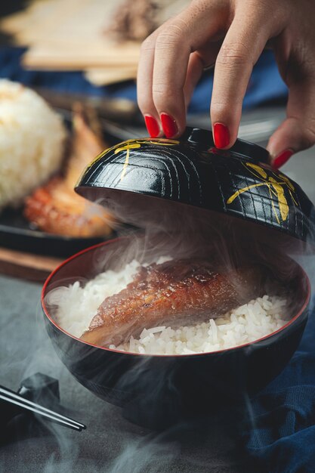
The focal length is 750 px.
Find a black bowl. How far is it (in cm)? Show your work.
Location: (171, 374)
Edges: (50, 338), (279, 372)
Apparent span = √((279 - 50)² + (372 - 338)²) = 232 px
True span ≈ 12.5 cm
Distance from the camera = focal length × true span / apparent span = 750 × 12.5 / 232 = 40.4 cm
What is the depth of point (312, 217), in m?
0.43
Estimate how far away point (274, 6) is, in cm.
45.9
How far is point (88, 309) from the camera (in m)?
0.46
